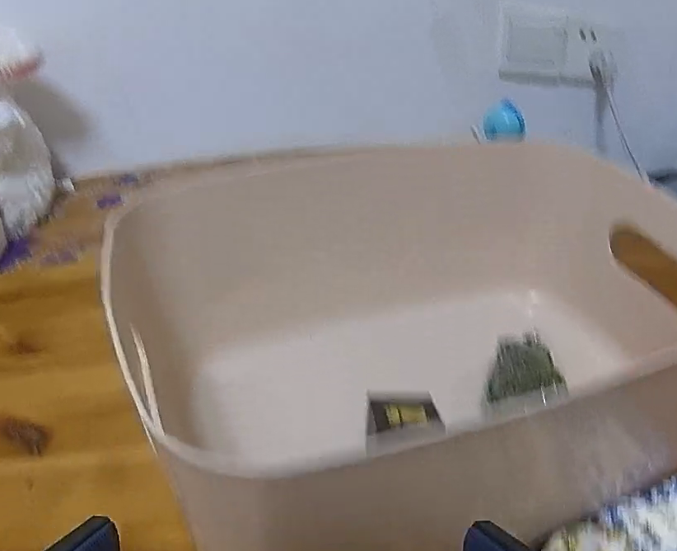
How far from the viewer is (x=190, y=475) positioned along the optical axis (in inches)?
6.19

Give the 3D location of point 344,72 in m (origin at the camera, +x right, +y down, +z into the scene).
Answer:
(0.009, -0.222, 0.649)

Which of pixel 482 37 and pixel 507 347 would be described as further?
pixel 482 37

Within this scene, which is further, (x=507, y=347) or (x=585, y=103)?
(x=585, y=103)

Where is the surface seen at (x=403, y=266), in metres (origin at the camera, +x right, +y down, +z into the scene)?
(0.041, -0.006, 0.382)

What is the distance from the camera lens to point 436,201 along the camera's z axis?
1.216 feet

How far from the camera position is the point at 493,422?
165mm

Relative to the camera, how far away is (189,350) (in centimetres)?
34.5

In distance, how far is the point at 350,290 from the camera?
0.376 meters

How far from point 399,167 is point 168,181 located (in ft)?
1.094

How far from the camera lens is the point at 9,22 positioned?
1.728ft

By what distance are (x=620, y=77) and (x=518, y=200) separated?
466mm

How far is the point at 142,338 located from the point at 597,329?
0.281 metres

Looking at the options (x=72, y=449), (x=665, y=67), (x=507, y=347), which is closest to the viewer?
(x=72, y=449)

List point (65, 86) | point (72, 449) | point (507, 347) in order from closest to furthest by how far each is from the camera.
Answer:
1. point (72, 449)
2. point (507, 347)
3. point (65, 86)

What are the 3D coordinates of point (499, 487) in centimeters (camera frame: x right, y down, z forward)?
(5.4, 6.8, 19.0)

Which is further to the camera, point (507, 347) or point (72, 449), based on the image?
point (507, 347)

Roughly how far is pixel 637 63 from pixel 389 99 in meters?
0.349

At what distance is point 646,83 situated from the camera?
0.730 m

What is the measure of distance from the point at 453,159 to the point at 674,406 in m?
0.199

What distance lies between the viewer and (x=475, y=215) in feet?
1.261

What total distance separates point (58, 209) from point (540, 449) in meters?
0.528

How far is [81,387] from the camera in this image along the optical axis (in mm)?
345
